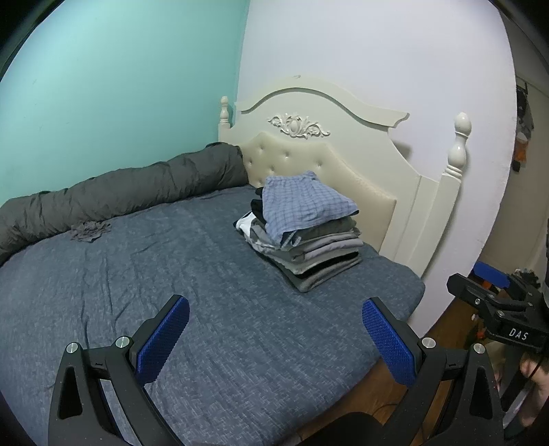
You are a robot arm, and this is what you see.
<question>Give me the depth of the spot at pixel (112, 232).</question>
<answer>745 mm</answer>
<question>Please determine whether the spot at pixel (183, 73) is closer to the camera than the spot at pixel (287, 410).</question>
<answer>no</answer>
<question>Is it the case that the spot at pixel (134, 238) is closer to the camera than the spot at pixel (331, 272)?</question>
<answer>no</answer>
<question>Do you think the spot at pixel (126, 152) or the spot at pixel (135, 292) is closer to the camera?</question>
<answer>the spot at pixel (135, 292)</answer>
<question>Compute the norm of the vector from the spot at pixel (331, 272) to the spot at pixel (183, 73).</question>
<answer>1434 mm</answer>
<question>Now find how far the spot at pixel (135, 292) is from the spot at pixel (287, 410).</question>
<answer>509 mm</answer>
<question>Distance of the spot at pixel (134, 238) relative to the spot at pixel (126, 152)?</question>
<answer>681 mm</answer>
